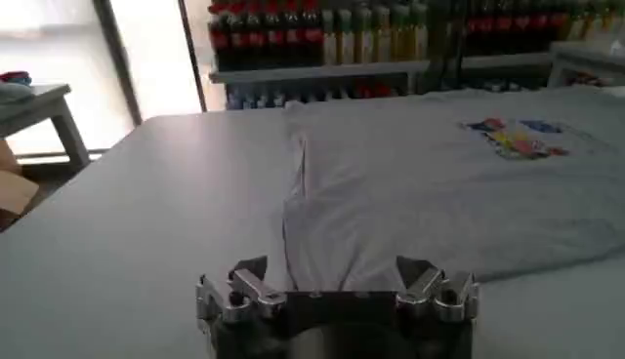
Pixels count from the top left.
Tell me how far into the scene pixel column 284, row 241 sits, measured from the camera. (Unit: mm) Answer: Roughly 273 mm from the viewpoint.
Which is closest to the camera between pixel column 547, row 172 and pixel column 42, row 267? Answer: Pixel column 42, row 267 sits closer.
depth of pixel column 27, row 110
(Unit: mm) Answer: 817 mm from the camera.
